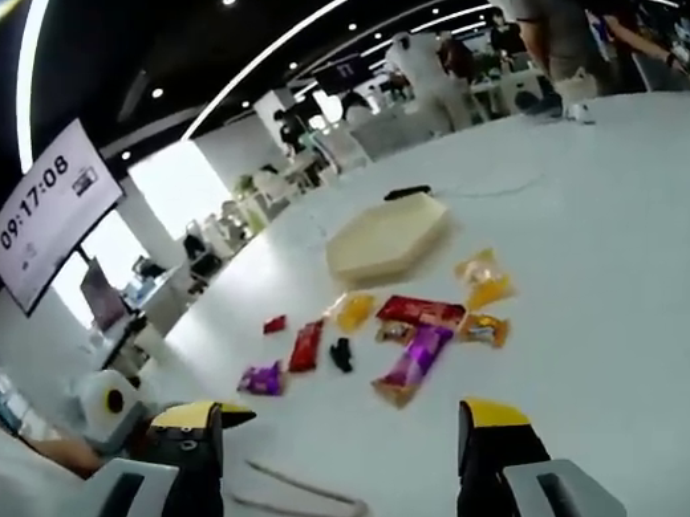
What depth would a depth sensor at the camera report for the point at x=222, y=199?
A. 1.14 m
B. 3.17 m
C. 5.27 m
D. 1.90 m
C
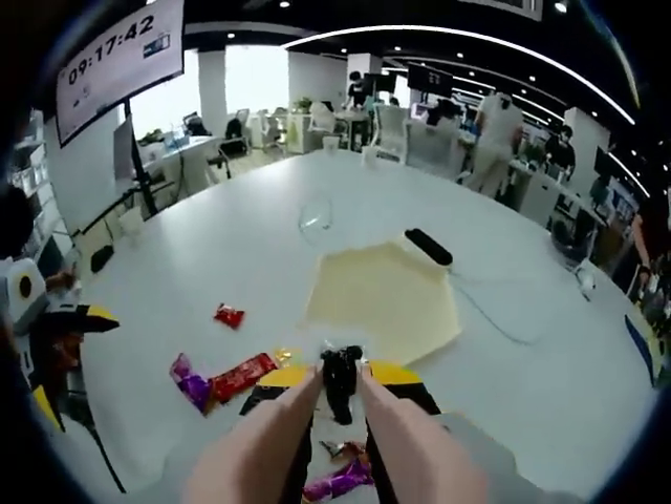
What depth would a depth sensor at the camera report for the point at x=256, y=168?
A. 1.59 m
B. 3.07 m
B
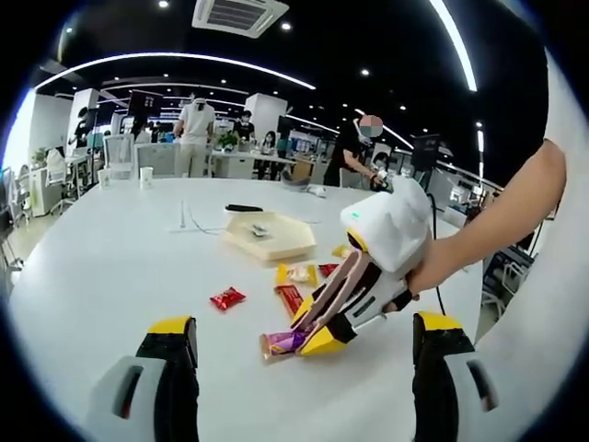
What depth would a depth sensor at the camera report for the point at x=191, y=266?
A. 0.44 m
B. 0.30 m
B
